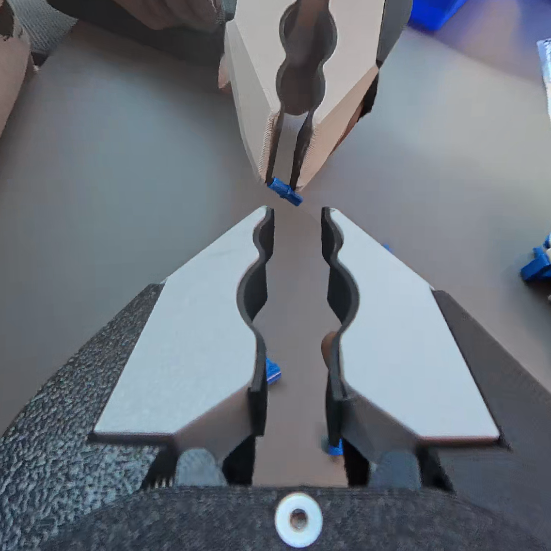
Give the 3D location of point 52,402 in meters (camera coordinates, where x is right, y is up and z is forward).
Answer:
(-0.038, -0.021, 0.072)

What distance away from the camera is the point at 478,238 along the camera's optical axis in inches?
10.09

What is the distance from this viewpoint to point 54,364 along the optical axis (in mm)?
185

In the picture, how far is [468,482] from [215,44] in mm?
328

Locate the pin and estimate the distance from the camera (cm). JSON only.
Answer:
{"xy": [286, 191], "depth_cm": 14.8}

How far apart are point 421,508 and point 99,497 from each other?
44mm

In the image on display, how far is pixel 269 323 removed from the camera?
0.21 m

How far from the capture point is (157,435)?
6.7 cm

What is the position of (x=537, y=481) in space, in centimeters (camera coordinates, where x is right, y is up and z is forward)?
(3.9, -3.0, 5.7)

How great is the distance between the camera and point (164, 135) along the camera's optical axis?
0.26 meters

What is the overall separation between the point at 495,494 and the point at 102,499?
0.06 m

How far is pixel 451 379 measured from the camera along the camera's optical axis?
0.07m

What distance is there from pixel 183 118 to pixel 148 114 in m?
0.02

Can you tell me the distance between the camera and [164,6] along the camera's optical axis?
277 mm

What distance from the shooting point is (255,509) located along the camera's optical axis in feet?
0.17
